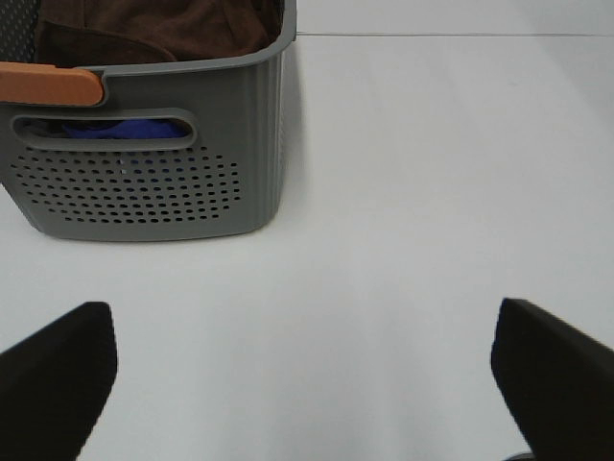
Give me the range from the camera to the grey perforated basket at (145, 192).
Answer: 38.0 centimeters
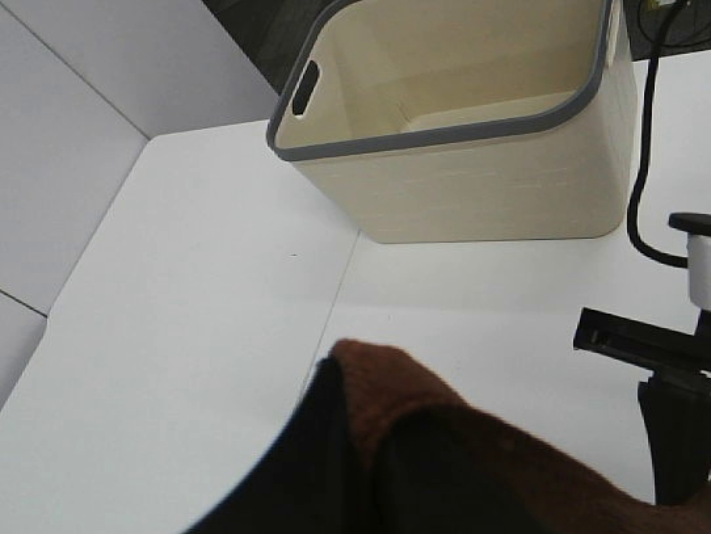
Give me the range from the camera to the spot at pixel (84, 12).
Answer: 117.1 centimeters
